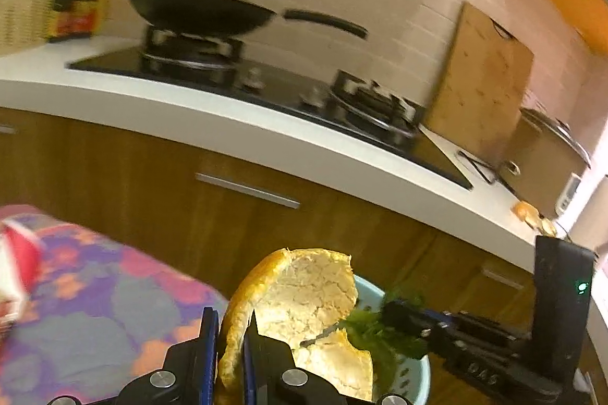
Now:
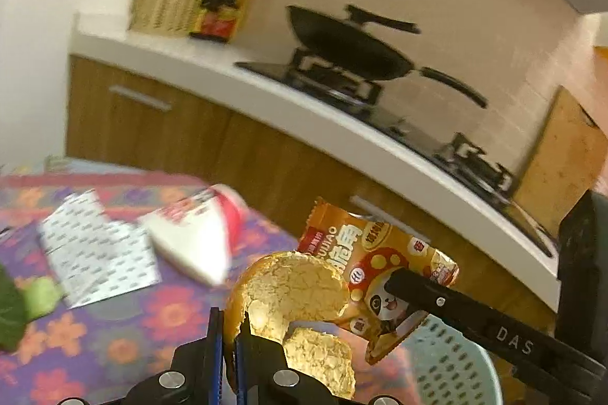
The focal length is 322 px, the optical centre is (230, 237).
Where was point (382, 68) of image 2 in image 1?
[236, 22]
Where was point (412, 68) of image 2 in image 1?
[272, 15]
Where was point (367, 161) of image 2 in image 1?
[201, 133]
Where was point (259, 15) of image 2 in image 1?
[121, 0]
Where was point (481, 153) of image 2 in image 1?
[376, 86]
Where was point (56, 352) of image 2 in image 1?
out of view
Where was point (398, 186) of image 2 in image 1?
[244, 152]
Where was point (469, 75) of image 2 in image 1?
[354, 9]
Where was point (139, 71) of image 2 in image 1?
out of view
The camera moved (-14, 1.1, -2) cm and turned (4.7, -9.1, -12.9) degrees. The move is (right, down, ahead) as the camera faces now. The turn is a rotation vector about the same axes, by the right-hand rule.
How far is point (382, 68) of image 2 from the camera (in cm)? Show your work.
In image 1: (236, 22)
Lens distortion: too large to triangulate
Depth ≈ 55.0 cm
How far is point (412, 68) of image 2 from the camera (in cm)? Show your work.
In image 1: (272, 15)
Lens distortion: too large to triangulate
Depth ≈ 54.2 cm
